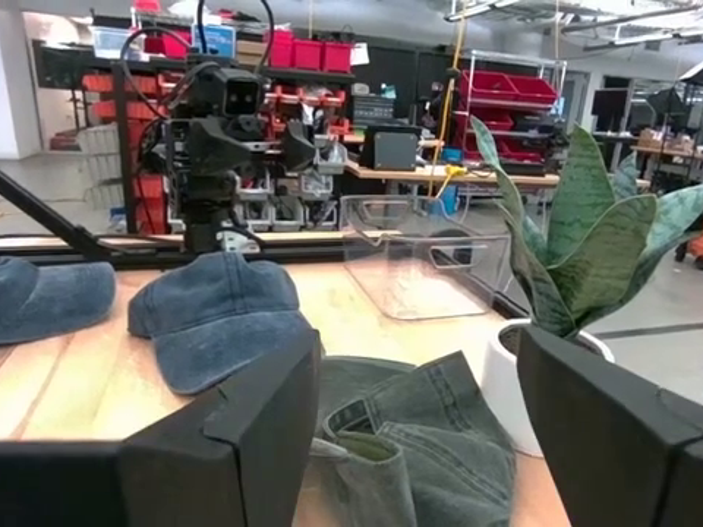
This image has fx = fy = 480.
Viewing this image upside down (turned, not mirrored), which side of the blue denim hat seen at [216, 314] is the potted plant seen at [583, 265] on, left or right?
Left
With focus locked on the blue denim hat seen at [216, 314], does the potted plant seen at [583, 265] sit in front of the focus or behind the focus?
In front of the focus
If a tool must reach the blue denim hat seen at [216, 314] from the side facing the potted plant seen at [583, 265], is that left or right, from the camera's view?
Right
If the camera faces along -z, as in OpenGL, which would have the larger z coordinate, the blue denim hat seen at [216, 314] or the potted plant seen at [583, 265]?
The potted plant
